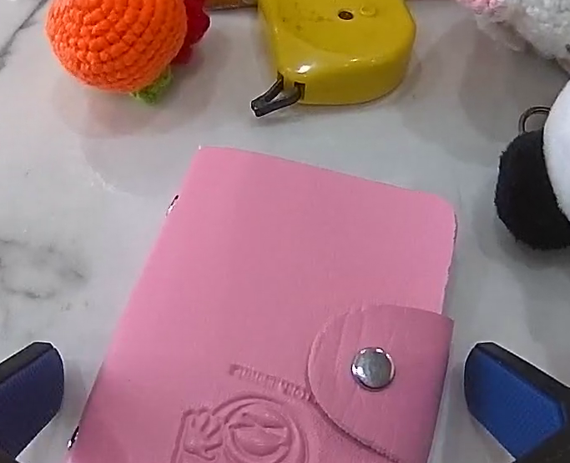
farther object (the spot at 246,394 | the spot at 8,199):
the spot at 8,199
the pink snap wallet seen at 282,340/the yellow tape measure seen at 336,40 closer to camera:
the pink snap wallet
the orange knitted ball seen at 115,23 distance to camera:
15 cm
